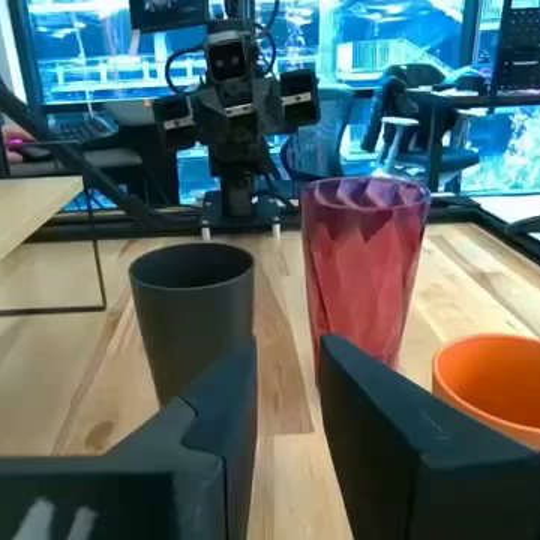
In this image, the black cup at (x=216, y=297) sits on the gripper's left.
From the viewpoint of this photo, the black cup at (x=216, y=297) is 261 millimeters away.
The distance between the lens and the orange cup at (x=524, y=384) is 254 millimeters.
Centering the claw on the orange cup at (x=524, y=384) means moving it 134 millimeters to the right and 89 millimeters down.
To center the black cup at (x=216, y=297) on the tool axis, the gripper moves 27 millimeters to the left and 49 millimeters down.
